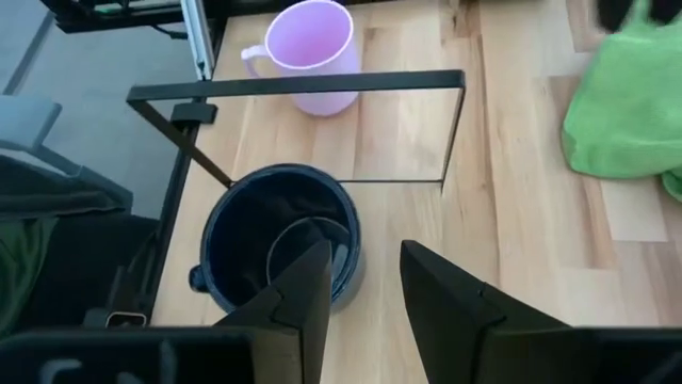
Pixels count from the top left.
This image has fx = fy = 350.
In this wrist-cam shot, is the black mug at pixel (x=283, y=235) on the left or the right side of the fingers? Left
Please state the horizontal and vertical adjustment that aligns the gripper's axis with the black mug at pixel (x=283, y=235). 2.2 in left, 2.9 in down
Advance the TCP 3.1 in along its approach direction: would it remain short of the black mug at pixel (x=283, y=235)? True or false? True
